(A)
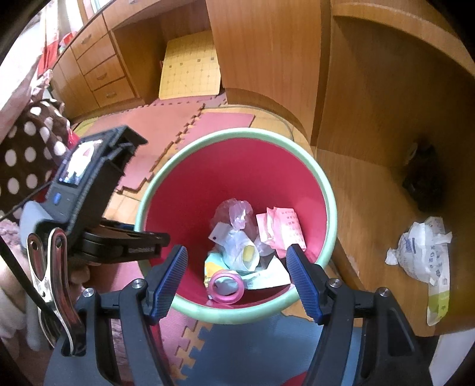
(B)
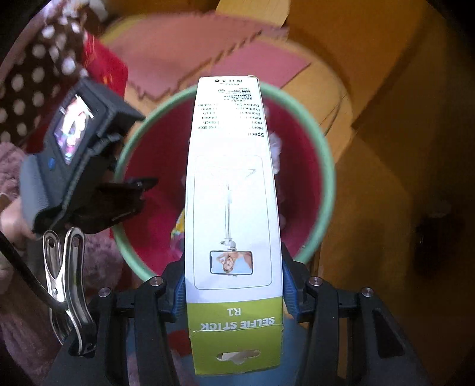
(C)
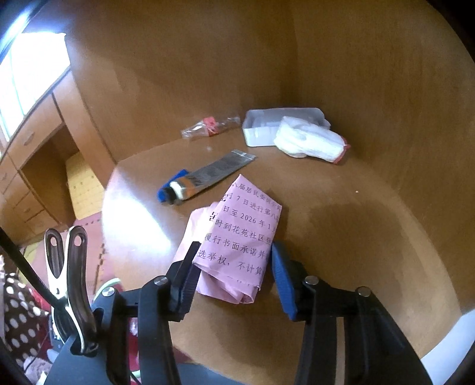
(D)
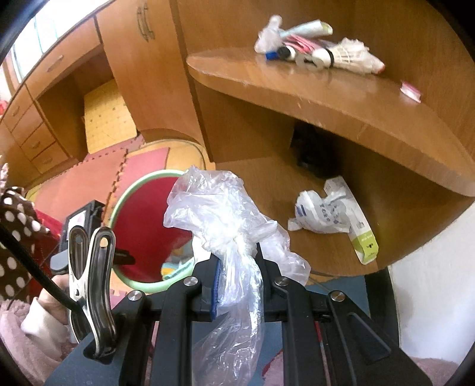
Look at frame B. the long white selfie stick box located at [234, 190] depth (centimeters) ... 10.7
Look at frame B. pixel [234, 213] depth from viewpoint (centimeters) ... 10.3
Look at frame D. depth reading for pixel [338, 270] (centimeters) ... 34.9
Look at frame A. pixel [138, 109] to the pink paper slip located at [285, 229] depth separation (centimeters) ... 70.0
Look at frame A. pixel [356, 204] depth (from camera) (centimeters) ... 31.4
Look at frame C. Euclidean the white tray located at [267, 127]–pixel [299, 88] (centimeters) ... 14.3
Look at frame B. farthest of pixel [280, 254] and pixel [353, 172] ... pixel [353, 172]
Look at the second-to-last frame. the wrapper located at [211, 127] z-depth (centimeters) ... 27.6
